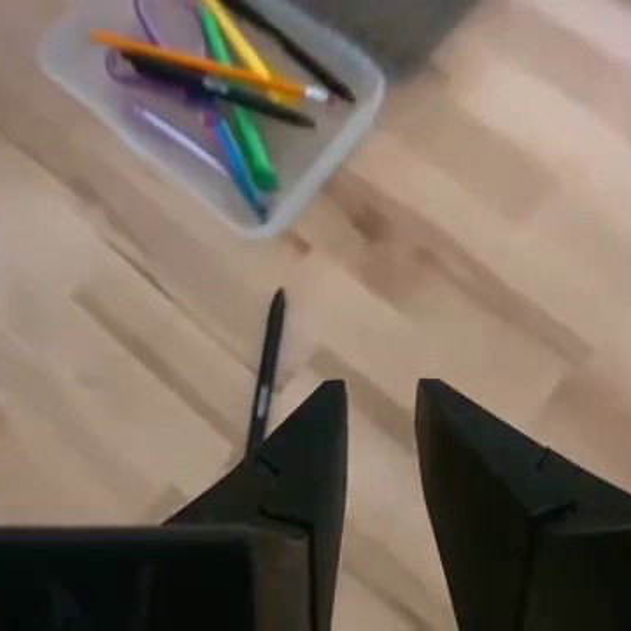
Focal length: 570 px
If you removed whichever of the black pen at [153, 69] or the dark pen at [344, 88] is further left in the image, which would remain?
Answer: The dark pen
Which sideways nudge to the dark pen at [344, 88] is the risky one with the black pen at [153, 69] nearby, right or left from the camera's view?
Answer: Left
